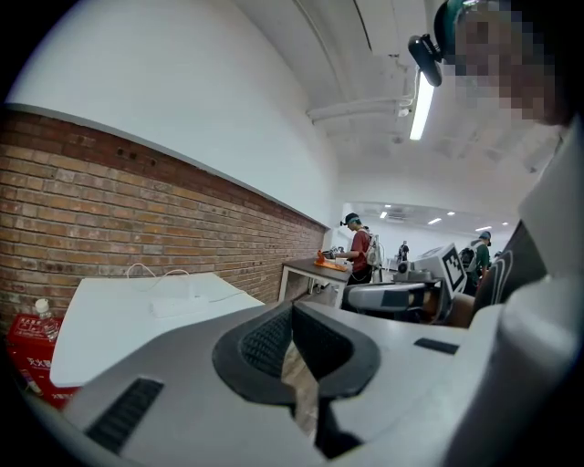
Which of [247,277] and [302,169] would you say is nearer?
[247,277]

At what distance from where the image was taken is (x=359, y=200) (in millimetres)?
2922

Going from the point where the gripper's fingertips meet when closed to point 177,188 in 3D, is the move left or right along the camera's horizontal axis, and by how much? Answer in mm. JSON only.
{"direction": "left", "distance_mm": 686}

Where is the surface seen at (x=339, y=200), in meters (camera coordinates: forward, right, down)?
(3.120, 1.129, -0.800)

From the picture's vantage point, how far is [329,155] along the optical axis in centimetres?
248.7

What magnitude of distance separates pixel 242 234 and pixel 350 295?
1.116 meters

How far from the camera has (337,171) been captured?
10.014 feet

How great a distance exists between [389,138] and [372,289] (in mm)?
2834

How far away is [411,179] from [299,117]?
2.722 m

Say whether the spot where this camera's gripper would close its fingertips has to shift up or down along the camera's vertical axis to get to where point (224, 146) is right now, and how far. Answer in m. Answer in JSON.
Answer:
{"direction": "up", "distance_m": 0.607}

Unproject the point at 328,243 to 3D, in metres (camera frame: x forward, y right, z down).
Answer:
(3.078, 0.816, 0.230)

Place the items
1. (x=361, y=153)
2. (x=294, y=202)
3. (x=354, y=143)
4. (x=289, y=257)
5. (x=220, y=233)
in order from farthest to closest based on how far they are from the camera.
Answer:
(x=361, y=153) > (x=354, y=143) > (x=289, y=257) > (x=294, y=202) > (x=220, y=233)

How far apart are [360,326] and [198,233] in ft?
3.278

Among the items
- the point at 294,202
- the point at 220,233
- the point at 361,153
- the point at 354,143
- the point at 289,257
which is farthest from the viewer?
the point at 361,153

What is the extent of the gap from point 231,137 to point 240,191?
1.404 feet

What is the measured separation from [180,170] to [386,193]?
3430mm

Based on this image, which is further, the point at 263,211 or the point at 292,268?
the point at 292,268

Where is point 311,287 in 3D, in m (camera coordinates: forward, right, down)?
(2.690, 0.396, 1.101)

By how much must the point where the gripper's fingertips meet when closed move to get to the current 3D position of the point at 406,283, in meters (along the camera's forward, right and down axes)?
(0.059, 0.167, 0.022)

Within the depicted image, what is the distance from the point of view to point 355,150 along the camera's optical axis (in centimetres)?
264.9

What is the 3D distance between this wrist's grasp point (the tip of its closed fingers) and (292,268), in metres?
1.640

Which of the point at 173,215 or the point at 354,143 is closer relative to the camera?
the point at 173,215

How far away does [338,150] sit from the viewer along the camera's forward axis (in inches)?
110.22

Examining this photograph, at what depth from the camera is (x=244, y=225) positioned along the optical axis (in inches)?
45.37

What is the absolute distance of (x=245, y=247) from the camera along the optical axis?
1190 millimetres

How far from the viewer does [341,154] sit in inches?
114.34

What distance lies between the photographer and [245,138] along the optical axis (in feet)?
2.805
